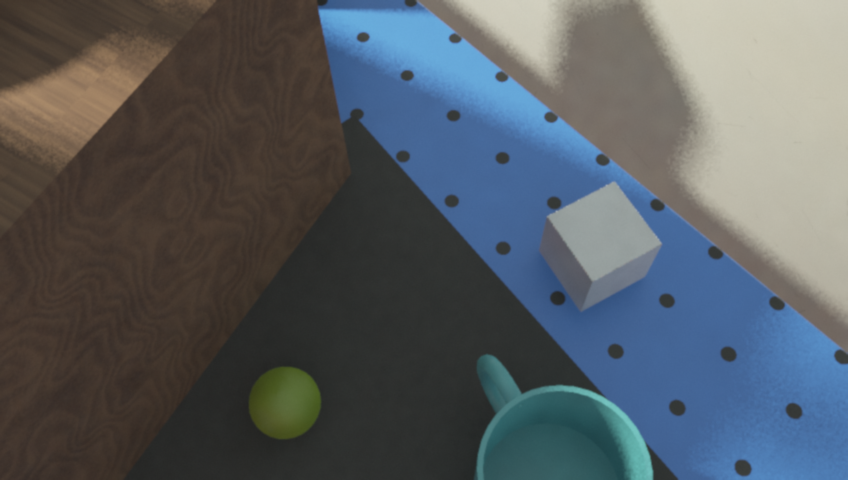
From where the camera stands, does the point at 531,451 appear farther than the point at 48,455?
Yes

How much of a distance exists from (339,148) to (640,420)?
26.0cm

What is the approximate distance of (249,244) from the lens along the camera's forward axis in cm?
51.5

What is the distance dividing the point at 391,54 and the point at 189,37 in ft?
0.99

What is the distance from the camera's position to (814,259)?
79.6 centimetres

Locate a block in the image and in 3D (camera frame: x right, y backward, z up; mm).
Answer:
[598, 246], at (107, -522, -4)

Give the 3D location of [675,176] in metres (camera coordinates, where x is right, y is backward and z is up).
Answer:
(0.261, -0.882, 0.066)

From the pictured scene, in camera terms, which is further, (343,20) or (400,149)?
(343,20)

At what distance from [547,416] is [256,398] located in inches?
6.77

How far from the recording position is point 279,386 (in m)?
0.50

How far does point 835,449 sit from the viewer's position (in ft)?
1.69

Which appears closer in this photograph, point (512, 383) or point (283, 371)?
point (512, 383)

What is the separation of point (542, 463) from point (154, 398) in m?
0.23

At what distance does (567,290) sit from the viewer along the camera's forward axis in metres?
0.56

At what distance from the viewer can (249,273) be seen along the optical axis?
1.756ft

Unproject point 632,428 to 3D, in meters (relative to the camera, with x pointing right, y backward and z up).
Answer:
(0.109, -0.447, -0.099)

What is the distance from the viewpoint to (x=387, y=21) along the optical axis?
66.6 cm

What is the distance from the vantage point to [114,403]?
0.46m
